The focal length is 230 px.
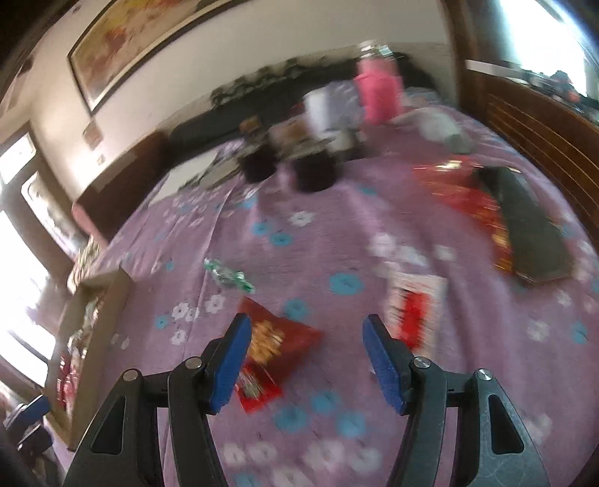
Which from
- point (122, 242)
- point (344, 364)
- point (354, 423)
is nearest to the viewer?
point (354, 423)

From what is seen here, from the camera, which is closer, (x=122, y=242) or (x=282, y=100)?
(x=122, y=242)

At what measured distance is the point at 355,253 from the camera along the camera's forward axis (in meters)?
0.211

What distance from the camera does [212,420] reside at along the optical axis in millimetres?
141

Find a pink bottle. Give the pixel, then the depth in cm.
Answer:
[378,92], 33.5 cm

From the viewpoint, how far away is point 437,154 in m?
0.273

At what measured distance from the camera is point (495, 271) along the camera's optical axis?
148 millimetres

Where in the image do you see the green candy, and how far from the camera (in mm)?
(228, 275), 221 mm

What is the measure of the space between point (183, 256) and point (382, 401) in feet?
0.966

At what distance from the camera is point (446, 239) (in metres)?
0.187

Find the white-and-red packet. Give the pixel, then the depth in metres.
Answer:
(416, 311), 0.146 metres

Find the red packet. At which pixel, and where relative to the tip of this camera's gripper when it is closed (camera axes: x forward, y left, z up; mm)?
[277,345], offset (27, 21, -26)

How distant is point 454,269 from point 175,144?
1.886 meters

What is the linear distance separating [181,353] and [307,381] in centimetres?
13.3

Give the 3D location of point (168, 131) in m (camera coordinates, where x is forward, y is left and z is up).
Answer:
(1.489, 1.162, 1.075)

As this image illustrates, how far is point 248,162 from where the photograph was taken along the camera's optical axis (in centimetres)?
34.8

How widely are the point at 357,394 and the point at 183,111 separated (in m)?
2.025

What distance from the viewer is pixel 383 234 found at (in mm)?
204

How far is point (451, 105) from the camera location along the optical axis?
102.9 centimetres

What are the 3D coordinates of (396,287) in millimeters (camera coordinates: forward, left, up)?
(165, -69, -22)

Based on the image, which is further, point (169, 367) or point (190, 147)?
point (190, 147)

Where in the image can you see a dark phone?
(532, 225)
